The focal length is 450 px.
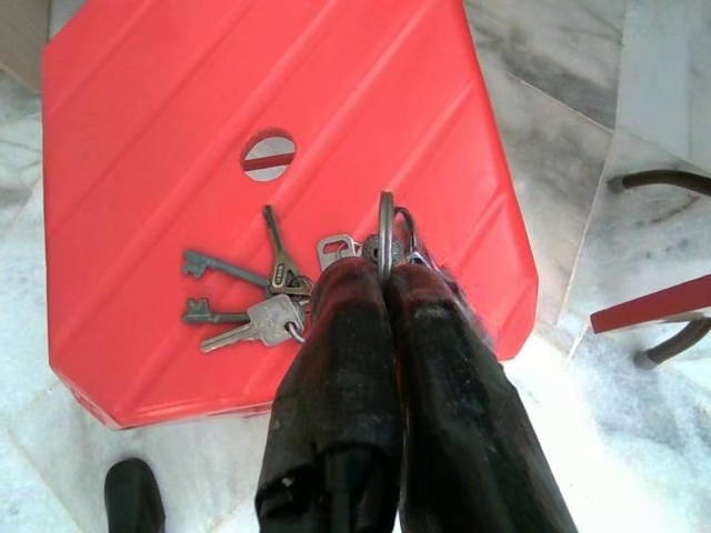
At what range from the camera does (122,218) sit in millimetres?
248

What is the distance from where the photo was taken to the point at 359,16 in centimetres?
27.3

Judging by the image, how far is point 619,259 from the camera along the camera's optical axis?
679 mm

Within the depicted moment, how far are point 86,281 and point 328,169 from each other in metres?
0.144

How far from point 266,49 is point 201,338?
0.174m

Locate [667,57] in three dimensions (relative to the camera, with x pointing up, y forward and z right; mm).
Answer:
(353, 758, 538)

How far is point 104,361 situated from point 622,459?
678mm

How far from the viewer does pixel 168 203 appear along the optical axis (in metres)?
0.249

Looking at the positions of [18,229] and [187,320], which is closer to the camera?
[187,320]

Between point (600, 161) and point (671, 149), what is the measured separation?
4.73 inches

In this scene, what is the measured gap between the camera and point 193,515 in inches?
24.23

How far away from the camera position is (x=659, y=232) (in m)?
0.686

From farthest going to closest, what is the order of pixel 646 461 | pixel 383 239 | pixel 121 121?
pixel 646 461
pixel 121 121
pixel 383 239

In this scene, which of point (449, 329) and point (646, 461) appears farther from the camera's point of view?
point (646, 461)

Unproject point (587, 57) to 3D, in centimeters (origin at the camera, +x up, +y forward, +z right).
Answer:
(35.3, 75.8, 40.1)

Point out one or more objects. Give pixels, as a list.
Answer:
- key ring [386,235]

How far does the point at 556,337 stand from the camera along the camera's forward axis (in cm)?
66.0

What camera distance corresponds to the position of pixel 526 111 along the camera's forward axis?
28.97 inches
